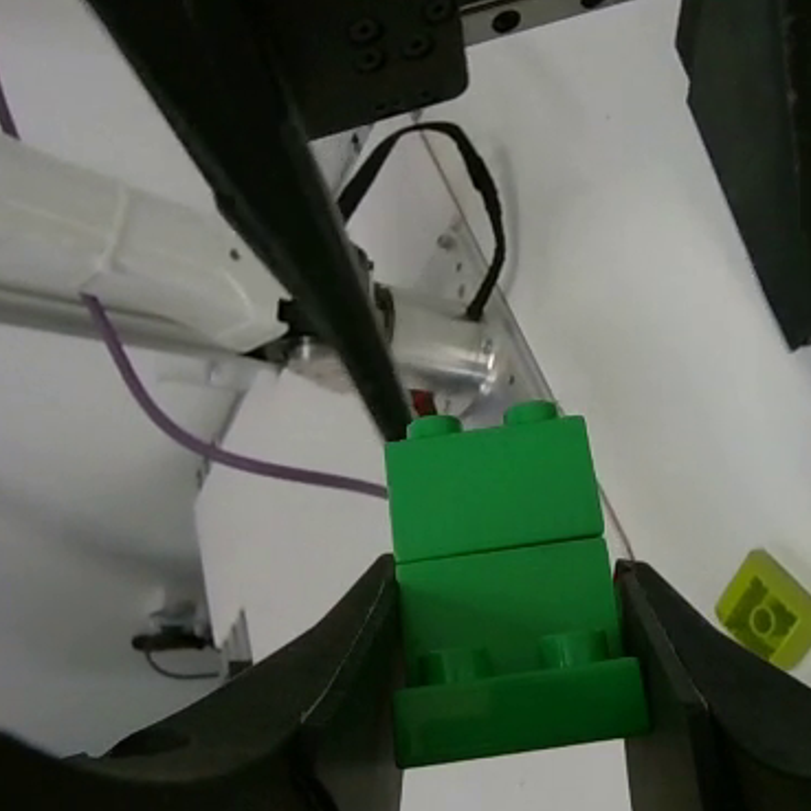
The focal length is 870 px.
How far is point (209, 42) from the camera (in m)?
0.124
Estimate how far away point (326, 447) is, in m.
0.814
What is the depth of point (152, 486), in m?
1.188
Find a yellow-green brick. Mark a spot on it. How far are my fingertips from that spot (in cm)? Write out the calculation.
Where the fingertips would meet: pixel (516, 578), depth ~ 14.9 cm
Yellow-green brick: pixel (768, 607), depth ~ 37.7 cm
Ahead = object depth - fingertip depth = 37.7 - 14.9 = 22.8 cm
Right of the fingertips ~ 10.6 cm
Down from the fingertips ~ 4.6 cm
Distance = sqrt(ahead**2 + right**2 + down**2) = sqrt(22.8**2 + 10.6**2 + 4.6**2) = 25.6 cm
